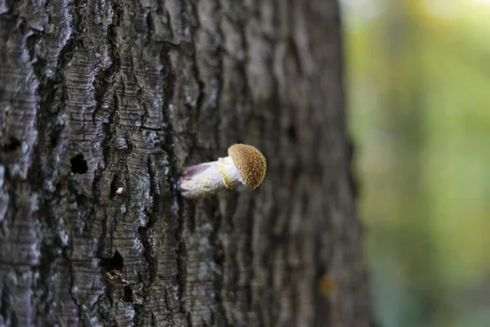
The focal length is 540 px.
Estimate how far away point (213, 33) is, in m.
0.321
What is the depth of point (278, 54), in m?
0.358
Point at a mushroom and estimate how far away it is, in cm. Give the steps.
Position in the image: (224, 172)
Opposite edges: (179, 187), (265, 159)
Span in pixels = sqrt((265 - 179)^2 + (187 - 159)^2) = 90 px
Physical span ≈ 4.7 cm
Depth = focal length * physical span / span in pixels = 540 * 4.7 / 90 = 28.2 cm
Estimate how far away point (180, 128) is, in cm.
29.8
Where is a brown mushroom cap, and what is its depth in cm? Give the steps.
Position in the image: (248, 164)
Opposite edges: (237, 144), (260, 184)
Span in pixels = sqrt((260 - 237)^2 + (184 - 144)^2) = 46 px
Physical span ≈ 2.3 cm
Depth = focal length * physical span / span in pixels = 540 * 2.3 / 46 = 27.0 cm
